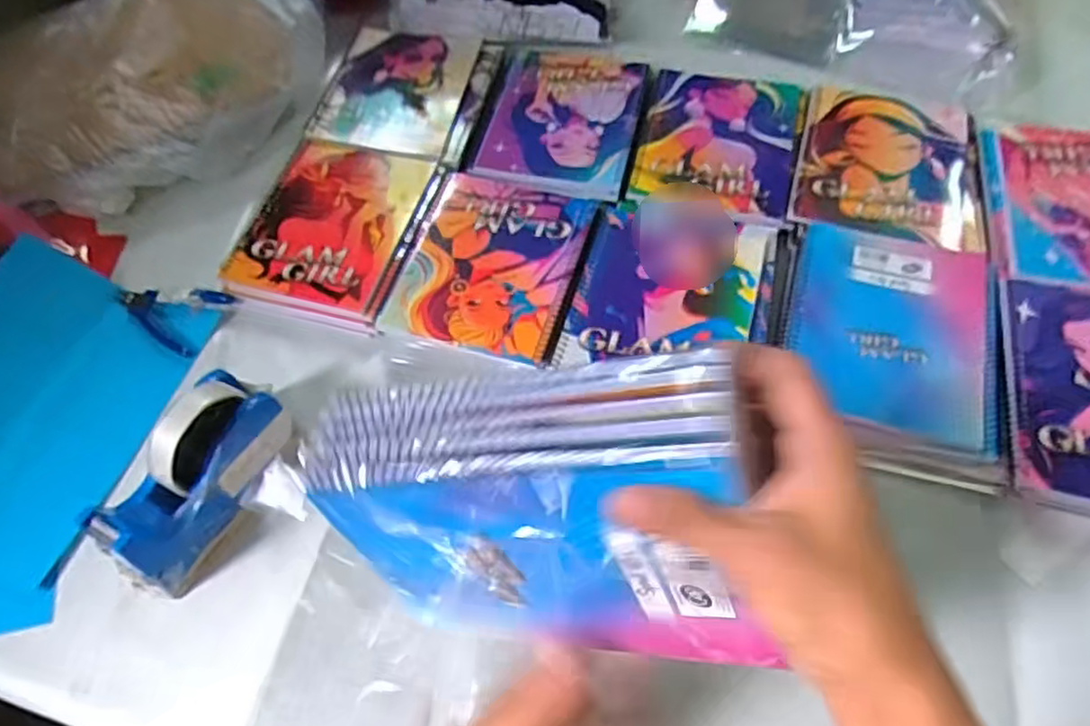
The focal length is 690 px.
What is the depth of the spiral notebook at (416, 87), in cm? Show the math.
Opposite edges: (306, 136), (503, 47)
True size ≈ 23.8 cm
Apparent size = √((503 − 306)² + (136 − 47)²) = 216 px
Depth = focal length × true size / apparent size = 690 × 23.8 / 216 = 76.0 cm
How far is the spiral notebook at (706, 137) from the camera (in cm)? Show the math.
Opposite edges: (639, 135), (797, 162)
True size ≈ 16.0 cm
Apparent size = √((797 − 639)² + (162 − 135)²) = 160 px
Depth = focal length × true size / apparent size = 690 × 16.0 / 160 = 69.0 cm
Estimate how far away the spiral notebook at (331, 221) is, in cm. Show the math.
Opposite edges: (223, 286), (441, 169)
True size ≈ 23.9 cm
Apparent size = √((441 − 223)² + (286 − 169)²) = 247 px
Depth = focal length × true size / apparent size = 690 × 23.9 / 247 = 66.8 cm
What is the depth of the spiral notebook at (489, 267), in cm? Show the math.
Opposite edges: (512, 183), (456, 346)
True size ≈ 15.8 cm
Apparent size = √((512 − 456)² + (346 − 183)²) = 172 px
Depth = focal length × true size / apparent size = 690 × 15.8 / 172 = 63.4 cm
